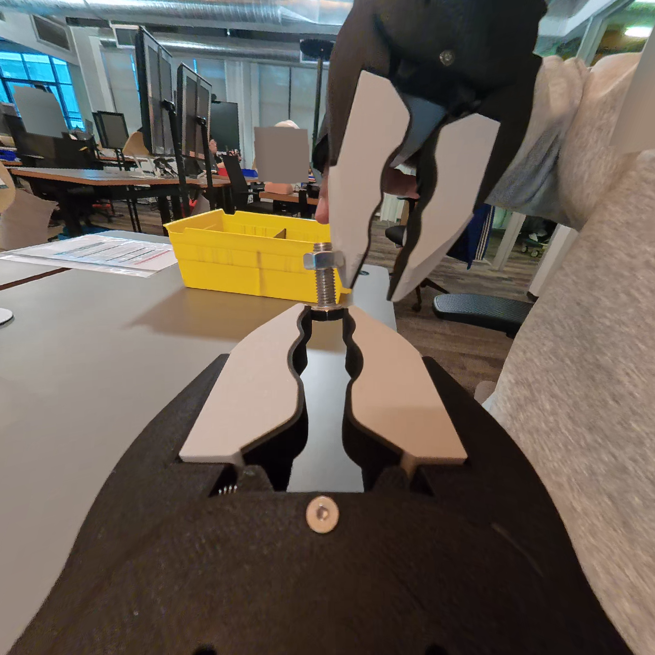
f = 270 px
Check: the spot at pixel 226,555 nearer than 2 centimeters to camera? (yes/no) no
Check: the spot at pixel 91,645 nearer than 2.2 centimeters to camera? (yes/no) no
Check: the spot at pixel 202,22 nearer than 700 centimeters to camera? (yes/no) yes
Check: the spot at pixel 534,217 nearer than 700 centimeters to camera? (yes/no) yes
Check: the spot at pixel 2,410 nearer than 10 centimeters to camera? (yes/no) no
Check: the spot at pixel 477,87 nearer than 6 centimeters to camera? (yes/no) no
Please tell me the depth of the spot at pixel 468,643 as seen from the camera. about 3.7 centimeters
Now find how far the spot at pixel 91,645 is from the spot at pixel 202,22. about 662.6 centimeters
